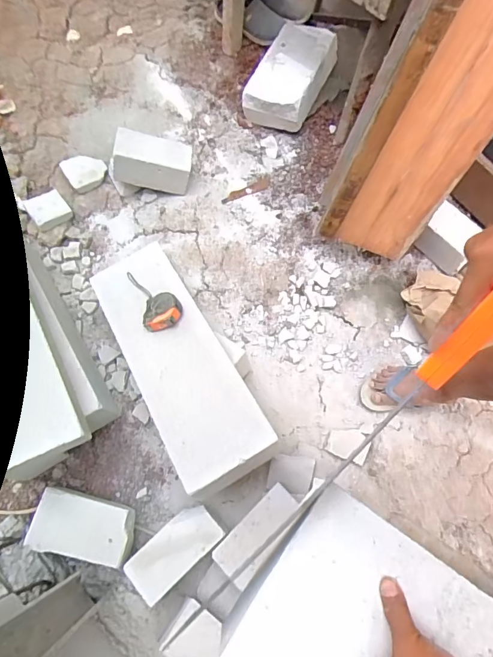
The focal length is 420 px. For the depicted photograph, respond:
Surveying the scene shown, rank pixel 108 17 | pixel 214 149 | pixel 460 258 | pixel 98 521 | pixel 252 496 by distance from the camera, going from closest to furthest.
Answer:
pixel 98 521 < pixel 252 496 < pixel 460 258 < pixel 214 149 < pixel 108 17

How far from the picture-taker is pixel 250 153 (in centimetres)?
131.1

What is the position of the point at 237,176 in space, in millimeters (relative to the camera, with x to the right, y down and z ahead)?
(-27, -464, 1276)

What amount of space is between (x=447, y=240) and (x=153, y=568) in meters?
1.092

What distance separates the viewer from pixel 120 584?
37.26 inches

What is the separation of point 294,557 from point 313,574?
0.079ft

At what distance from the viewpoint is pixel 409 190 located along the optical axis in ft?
3.318

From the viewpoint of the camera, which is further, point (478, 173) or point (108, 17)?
point (108, 17)

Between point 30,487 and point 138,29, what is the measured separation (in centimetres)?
154.0

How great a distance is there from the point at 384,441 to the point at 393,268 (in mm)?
515

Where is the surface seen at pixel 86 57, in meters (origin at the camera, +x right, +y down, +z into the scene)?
(-0.564, -0.954, 1.469)

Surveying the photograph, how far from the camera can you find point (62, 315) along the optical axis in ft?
3.880

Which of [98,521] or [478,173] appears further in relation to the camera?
[478,173]

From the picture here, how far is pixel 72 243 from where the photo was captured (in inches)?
48.87

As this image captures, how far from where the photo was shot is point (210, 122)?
1.333 metres

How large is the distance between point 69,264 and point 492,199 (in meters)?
1.262

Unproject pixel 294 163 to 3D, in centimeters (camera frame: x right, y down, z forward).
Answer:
(15.2, -51.9, 131.1)

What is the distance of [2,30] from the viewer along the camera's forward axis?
153.3 centimetres

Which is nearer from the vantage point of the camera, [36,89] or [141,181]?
[141,181]

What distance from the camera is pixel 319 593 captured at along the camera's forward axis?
41.0 centimetres

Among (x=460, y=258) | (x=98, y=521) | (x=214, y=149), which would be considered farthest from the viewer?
(x=214, y=149)

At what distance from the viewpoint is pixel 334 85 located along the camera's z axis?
1379 millimetres

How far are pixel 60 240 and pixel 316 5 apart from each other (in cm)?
124.9
